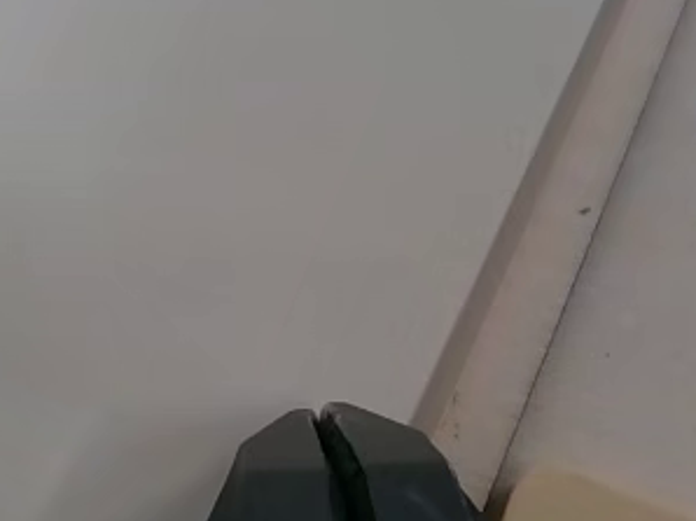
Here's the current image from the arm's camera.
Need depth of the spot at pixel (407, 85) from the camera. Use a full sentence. The spot at pixel (407, 85) appears at a camera distance of 14.0 cm.
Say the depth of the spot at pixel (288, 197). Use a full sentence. The spot at pixel (288, 197) appears at a camera distance of 12.7 cm.
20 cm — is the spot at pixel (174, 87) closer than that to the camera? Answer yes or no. Yes
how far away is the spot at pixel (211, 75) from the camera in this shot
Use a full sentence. The distance from the camera to the spot at pixel (211, 75) is 13.9 cm.
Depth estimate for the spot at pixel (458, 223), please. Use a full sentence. Measured from the camera, the spot at pixel (458, 223) is 12.6 cm away.
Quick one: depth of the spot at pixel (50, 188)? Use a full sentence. In this image, the depth of the spot at pixel (50, 188) is roughly 12.5 cm.
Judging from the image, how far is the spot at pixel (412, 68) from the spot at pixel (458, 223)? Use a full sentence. The straight-line distance between the spot at pixel (412, 68) and the spot at pixel (458, 223) is 2.9 cm.
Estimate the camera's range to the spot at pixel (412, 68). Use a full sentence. The camera sees the spot at pixel (412, 68) at a depth of 14.2 cm.
